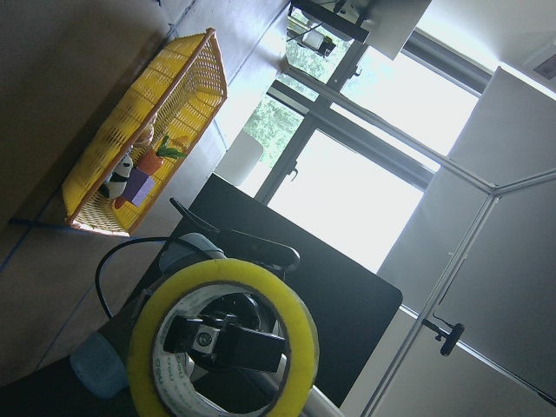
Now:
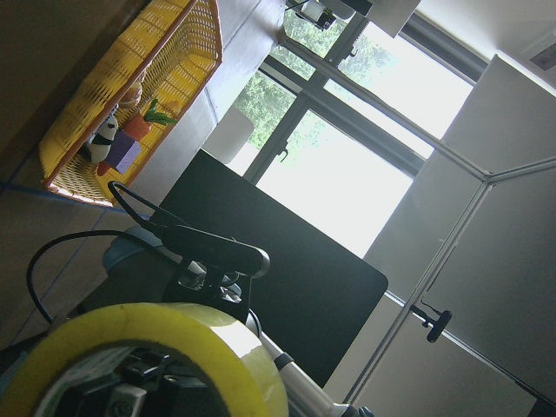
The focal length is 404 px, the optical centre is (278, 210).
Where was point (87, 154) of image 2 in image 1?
[105, 191]
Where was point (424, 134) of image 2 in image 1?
[428, 151]
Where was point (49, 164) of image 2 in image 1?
[72, 203]
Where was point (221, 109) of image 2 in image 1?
[229, 137]
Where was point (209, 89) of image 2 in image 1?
[217, 120]
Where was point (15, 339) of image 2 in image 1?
[41, 364]
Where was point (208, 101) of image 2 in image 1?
[216, 131]
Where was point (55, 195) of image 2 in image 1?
[76, 231]
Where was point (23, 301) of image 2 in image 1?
[49, 328]
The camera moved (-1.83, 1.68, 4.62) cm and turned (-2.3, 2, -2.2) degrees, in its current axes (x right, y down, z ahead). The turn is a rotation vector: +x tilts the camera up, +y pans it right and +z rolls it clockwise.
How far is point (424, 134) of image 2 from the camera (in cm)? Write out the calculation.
Same point in image 1: (428, 151)
Lens distortion: small
Without the rotation = (428, 151) rotated by (2.3, -2, 2.2) degrees = (415, 141)
Disparity in x = 415 - 424 = -9 px, too small to triangulate
Estimated depth ≈ 146.1 cm
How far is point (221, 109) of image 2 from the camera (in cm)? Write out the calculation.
Same point in image 1: (229, 137)
Lens distortion: small
Without the rotation = (229, 137) rotated by (2.3, -2, 2.2) degrees = (217, 118)
Disparity in y = 118 - 109 = 9 px, too small to triangulate
Estimated depth ≈ 135.4 cm
